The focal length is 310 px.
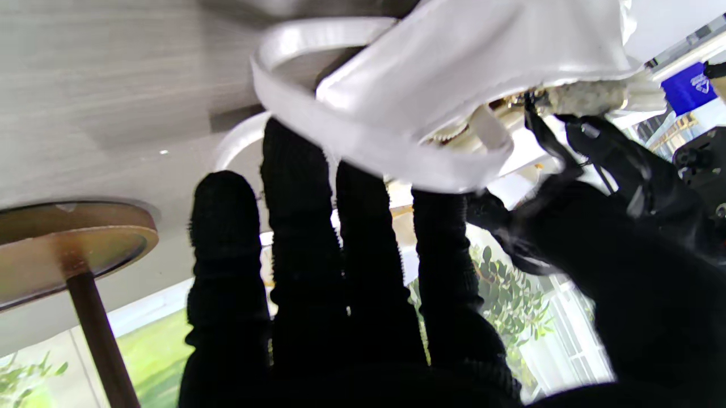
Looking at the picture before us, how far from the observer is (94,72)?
96 mm

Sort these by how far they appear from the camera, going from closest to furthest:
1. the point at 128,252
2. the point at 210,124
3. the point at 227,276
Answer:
the point at 227,276 < the point at 210,124 < the point at 128,252

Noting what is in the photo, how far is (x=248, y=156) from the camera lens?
199mm

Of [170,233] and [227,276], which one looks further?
[170,233]

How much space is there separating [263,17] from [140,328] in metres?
0.566

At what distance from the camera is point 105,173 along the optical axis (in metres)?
0.145

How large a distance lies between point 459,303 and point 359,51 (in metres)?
0.123

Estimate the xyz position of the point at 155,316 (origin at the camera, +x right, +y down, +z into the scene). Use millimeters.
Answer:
(-348, 188, 497)

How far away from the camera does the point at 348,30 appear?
5.09 inches

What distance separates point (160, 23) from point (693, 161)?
1.079 feet

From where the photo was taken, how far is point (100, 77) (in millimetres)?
99

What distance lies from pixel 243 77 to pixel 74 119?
61 millimetres

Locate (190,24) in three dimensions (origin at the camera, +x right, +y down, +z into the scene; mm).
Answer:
(-57, -56, 97)

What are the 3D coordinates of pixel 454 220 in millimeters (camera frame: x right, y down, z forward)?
(28, 7, 105)

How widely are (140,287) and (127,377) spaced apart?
208 mm

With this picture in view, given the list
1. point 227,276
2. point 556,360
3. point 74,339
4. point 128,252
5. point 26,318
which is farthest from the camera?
point 556,360

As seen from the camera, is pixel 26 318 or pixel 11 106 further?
pixel 26 318

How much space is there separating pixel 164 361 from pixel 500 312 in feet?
2.711

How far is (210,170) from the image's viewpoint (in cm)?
19.2

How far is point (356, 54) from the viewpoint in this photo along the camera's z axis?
0.501ft

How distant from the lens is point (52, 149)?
0.117 meters

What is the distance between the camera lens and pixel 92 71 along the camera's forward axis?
96 mm

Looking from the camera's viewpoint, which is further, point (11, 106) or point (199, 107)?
point (199, 107)
